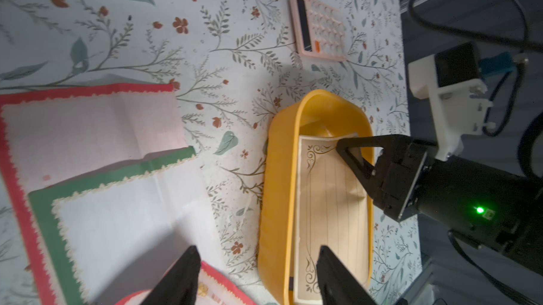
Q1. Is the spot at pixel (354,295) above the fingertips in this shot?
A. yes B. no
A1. B

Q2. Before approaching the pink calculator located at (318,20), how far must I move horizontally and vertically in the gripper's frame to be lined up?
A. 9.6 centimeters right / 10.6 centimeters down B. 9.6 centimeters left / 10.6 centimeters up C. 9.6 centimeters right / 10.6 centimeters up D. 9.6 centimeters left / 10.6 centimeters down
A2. C

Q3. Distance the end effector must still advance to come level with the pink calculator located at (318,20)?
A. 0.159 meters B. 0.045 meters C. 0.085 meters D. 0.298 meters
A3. D

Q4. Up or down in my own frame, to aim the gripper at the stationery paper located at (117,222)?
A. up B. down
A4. B

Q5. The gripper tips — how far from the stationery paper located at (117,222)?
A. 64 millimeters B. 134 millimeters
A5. B

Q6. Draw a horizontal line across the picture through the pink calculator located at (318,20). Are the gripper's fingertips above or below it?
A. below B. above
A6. A

